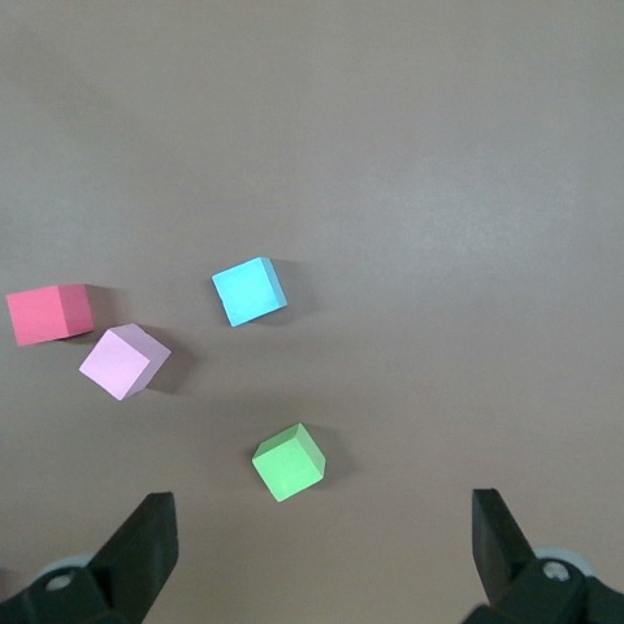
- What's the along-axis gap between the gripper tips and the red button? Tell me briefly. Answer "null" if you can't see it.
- null
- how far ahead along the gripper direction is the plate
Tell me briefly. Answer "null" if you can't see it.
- null
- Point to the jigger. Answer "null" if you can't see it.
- null
